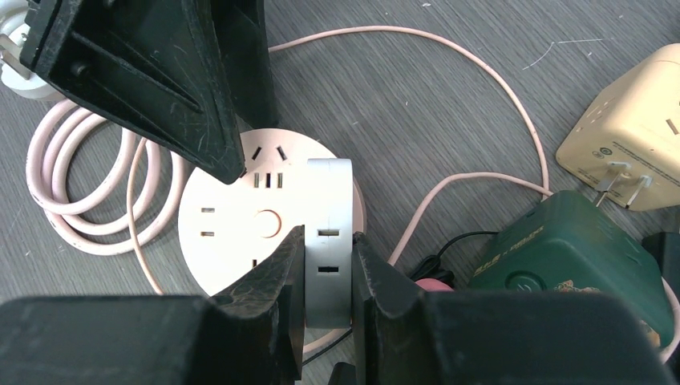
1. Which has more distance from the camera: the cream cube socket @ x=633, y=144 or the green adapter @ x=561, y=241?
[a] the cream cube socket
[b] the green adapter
[a] the cream cube socket
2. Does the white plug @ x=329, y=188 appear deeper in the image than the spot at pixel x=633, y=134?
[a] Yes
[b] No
[b] No
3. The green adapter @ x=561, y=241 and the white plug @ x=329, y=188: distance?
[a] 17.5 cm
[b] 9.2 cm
[b] 9.2 cm
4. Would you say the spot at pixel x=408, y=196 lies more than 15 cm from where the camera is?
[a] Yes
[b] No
[a] Yes
